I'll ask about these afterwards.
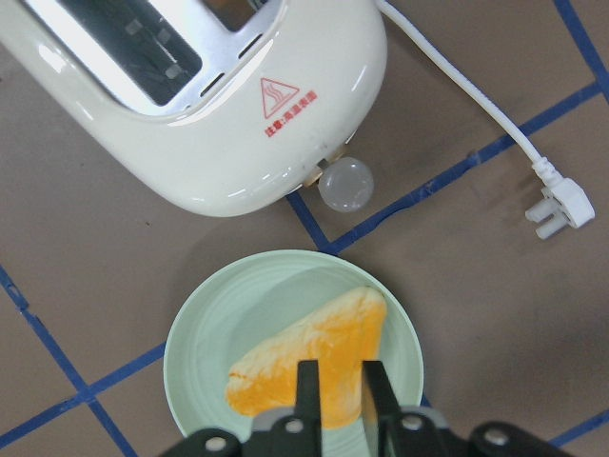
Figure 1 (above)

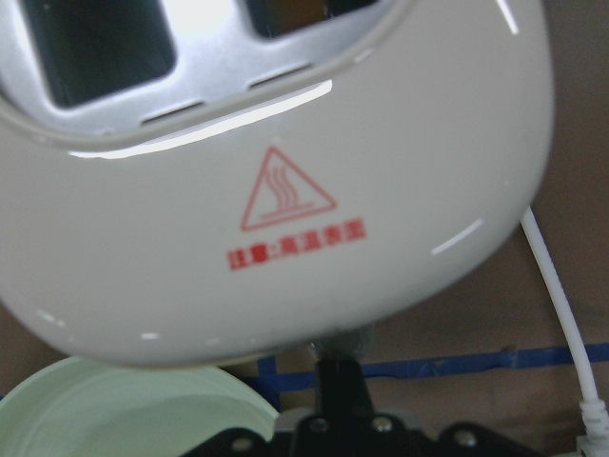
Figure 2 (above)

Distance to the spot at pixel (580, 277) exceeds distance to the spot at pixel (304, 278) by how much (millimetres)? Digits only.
147

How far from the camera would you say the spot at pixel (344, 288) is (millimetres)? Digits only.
84

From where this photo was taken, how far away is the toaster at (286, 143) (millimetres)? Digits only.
82

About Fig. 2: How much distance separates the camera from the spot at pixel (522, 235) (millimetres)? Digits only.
232

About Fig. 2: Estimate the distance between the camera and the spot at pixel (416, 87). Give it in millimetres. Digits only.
81

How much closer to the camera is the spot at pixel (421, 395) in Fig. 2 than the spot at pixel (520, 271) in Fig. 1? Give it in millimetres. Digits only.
104

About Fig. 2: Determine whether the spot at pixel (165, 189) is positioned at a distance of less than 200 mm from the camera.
Yes.

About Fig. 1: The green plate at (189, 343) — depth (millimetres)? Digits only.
348

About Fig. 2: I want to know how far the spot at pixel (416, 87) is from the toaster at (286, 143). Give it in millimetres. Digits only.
26

